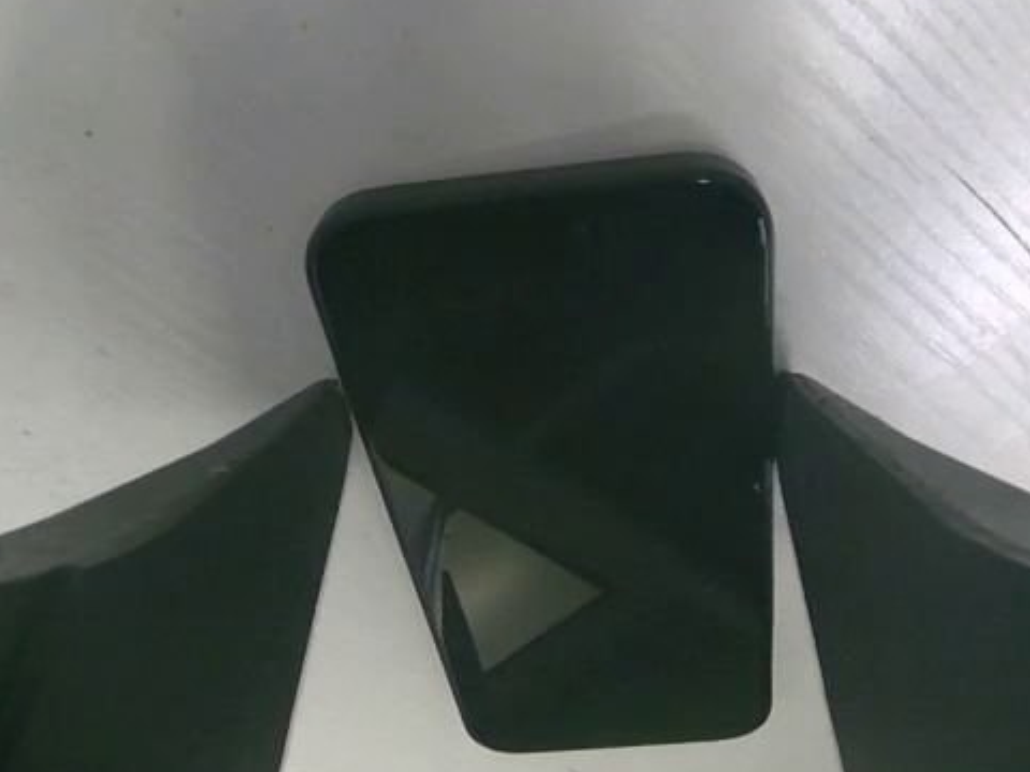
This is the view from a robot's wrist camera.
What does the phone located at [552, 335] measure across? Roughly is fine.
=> 7 cm
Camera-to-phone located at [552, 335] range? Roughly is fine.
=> 13 cm
